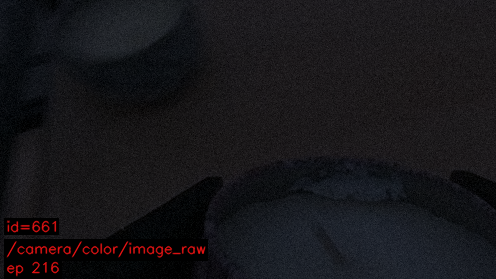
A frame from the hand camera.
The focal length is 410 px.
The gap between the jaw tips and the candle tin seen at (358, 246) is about 2.7 centimetres.
